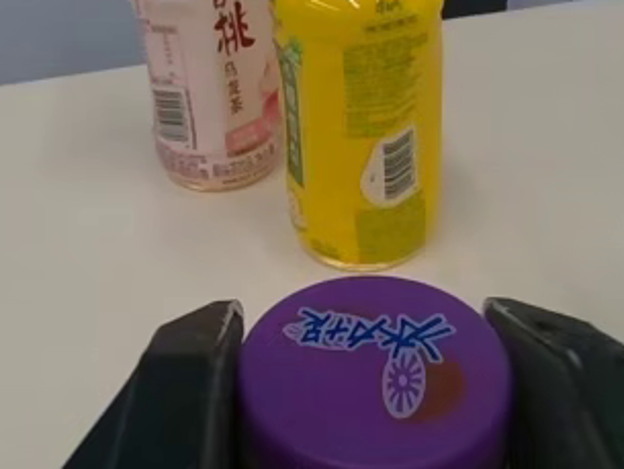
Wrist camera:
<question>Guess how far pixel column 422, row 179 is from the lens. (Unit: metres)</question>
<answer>~0.305 m</answer>
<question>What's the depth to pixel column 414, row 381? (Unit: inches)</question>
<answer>~3.2 in</answer>
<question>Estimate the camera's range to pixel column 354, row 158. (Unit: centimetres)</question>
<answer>~28.8 cm</answer>
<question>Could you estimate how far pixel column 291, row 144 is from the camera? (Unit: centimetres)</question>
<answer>~30.4 cm</answer>
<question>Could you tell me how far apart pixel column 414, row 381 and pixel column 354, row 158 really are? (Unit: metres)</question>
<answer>~0.210 m</answer>
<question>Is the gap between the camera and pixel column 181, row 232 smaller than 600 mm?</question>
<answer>yep</answer>
